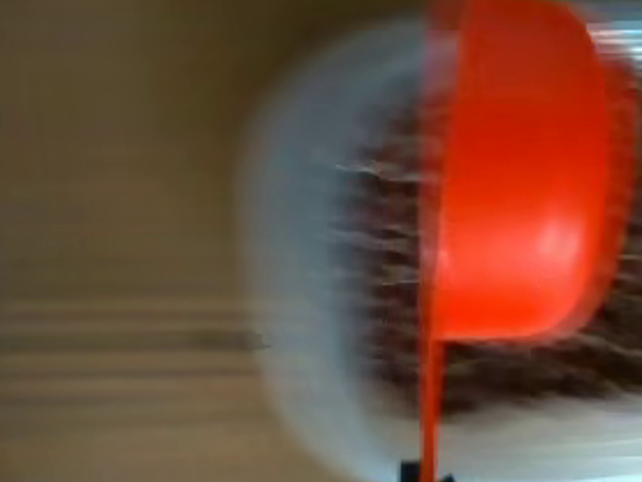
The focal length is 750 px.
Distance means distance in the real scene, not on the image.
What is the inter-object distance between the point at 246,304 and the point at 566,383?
0.358 ft

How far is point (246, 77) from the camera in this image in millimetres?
243

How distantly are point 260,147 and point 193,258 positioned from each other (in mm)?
43

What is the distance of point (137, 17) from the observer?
0.24m

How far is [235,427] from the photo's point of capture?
0.27 meters

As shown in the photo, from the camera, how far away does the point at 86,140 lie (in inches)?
9.90

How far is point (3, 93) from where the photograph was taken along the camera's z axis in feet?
0.82

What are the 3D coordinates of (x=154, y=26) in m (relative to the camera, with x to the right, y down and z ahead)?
(-0.048, -0.064, 0.242)

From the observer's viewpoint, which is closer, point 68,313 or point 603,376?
point 603,376

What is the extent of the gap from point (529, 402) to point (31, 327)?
0.544 feet

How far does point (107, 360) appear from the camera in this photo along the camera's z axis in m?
0.27

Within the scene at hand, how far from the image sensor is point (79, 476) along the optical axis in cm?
27.7

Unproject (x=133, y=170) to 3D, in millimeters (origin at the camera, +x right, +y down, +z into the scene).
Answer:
(-57, -22, 252)

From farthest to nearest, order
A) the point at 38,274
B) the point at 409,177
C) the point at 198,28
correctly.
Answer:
the point at 38,274, the point at 198,28, the point at 409,177

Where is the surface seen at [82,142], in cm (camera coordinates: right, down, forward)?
(-7.2, -3.0, 25.2)

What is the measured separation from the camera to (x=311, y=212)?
17.7cm

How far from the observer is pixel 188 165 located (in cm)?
25.0

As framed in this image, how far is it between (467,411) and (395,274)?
4.8cm

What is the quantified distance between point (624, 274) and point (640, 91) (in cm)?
5.0

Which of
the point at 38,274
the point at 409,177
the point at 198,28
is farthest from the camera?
the point at 38,274

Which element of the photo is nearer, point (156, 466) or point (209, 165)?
point (209, 165)

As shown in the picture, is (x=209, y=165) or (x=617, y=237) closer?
(x=617, y=237)

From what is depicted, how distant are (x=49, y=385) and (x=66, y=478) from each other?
3.5 cm
